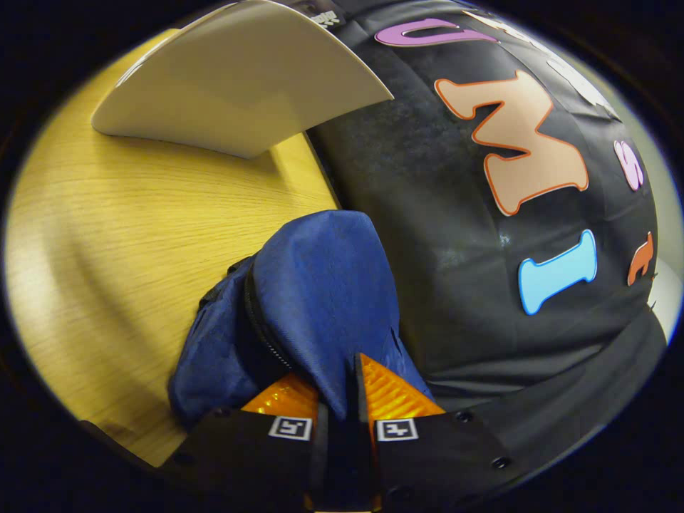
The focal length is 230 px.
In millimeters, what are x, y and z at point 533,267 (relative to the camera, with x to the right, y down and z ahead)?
(459, 26, 402)

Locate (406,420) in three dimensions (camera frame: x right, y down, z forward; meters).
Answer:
(0.021, 0.061, 0.054)

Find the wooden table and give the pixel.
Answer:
[103, 234]

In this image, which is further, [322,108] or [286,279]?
[322,108]

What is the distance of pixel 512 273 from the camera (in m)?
0.427

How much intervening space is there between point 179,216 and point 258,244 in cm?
8.4

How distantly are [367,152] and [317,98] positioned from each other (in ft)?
1.141

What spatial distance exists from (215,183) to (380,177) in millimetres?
398

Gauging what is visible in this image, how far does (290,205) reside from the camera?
29.2 cm

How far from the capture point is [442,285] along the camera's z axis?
498mm

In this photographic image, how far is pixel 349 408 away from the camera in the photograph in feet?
0.262

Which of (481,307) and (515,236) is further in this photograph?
(481,307)

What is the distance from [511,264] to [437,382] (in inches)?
18.23

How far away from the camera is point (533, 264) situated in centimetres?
40.1

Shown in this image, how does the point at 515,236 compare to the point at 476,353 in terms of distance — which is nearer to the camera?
the point at 515,236

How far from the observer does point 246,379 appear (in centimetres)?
9.1

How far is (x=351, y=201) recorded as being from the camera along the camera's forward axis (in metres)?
0.537

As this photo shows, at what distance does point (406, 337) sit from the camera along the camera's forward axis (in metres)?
0.576
